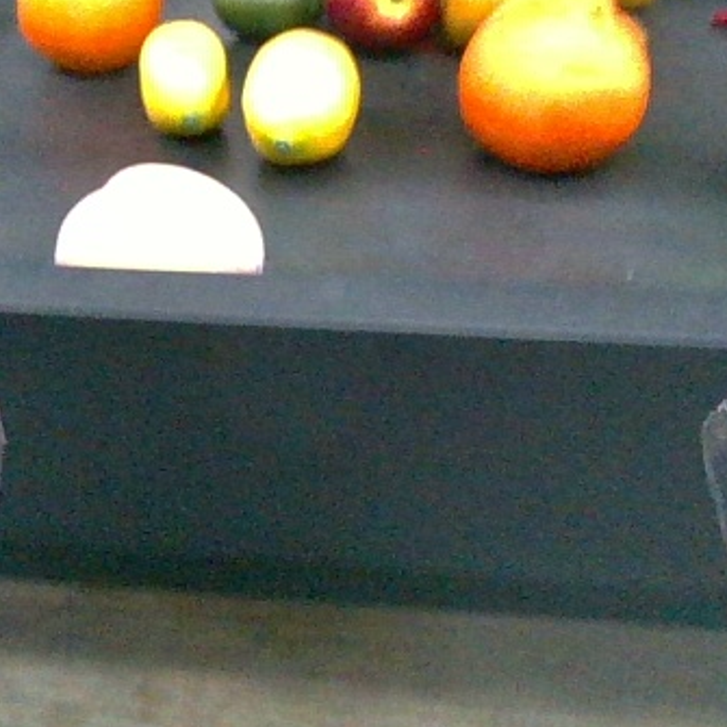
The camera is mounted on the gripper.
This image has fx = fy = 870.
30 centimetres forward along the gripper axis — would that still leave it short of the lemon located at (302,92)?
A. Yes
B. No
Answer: A
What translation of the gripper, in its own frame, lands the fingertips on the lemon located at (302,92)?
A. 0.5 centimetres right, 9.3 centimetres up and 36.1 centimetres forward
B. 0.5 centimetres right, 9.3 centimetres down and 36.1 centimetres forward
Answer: B
